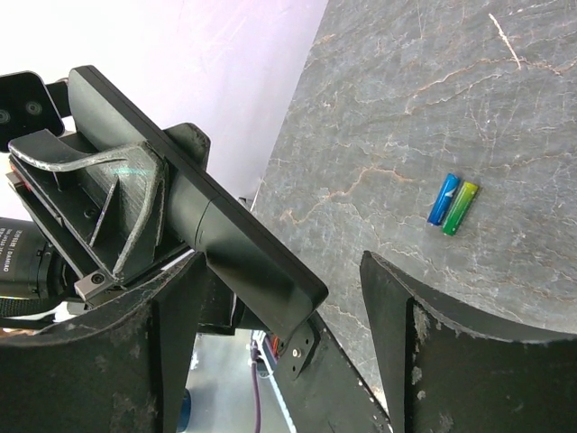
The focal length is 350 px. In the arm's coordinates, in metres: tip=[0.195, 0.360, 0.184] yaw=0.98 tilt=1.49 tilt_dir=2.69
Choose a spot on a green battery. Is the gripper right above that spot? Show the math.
Green battery: pixel (467, 191)
Spot straight below the gripper: (281, 260)
Offset right in the picture ~ 0.001 m
Offset up in the picture ~ 0.088 m
Picture right, in the arm's axes = (cos(yaw), sin(yaw)) = (cos(0.98), sin(0.98)) = (0.557, 0.830)
Picture up, in the arm's axes = (-sin(yaw), cos(yaw)) = (-0.830, 0.557)
Move = offset right * picture right + offset up * picture up = 0.001 * (0.557, 0.830) + 0.088 * (-0.830, 0.557) = (-0.072, 0.050) m
New position = tip + move = (0.195, 0.360) + (-0.072, 0.050) = (0.123, 0.410) m
Distance to move = sqrt((-0.072)**2 + 0.050**2) = 0.088 m
Lined up (within 0.02 m)? 0.088 >= 0.02, so no
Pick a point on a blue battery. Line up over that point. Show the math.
Blue battery: pixel (449, 187)
Spot straight below the gripper: (281, 260)
Offset right in the picture ~ -0.011 m (measured parallel to the ground, though from here the point appears right of the landing spot)
Offset up in the picture ~ 0.100 m
Picture right, in the arm's axes = (cos(yaw), sin(yaw)) = (cos(0.98), sin(0.98)) = (0.557, 0.830)
Picture up, in the arm's axes = (-sin(yaw), cos(yaw)) = (-0.830, 0.557)
Move = offset right * picture right + offset up * picture up = -0.011 * (0.557, 0.830) + 0.100 * (-0.830, 0.557) = (-0.089, 0.047) m
New position = tip + move = (0.195, 0.360) + (-0.089, 0.047) = (0.106, 0.407) m
Distance to move = sqrt((-0.089)**2 + 0.047**2) = 0.101 m
Lined up to begin with (within 0.02 m)? 0.101 >= 0.02, so no
